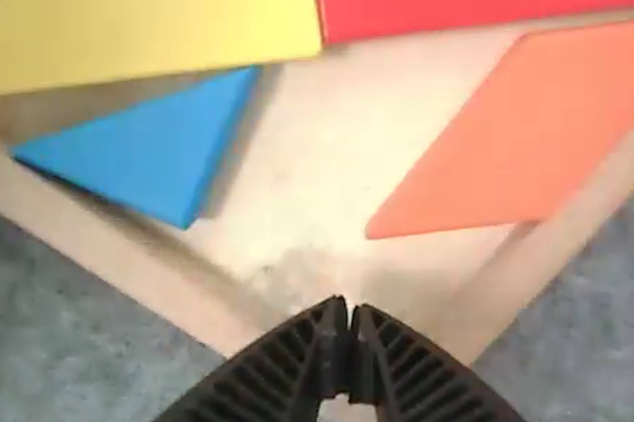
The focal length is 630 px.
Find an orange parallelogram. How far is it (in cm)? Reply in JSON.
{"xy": [551, 123], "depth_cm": 12.6}
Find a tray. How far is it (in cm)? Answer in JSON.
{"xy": [106, 254], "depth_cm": 13.0}
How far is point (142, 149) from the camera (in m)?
0.13
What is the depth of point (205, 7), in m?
0.12
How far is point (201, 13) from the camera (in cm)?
11.8
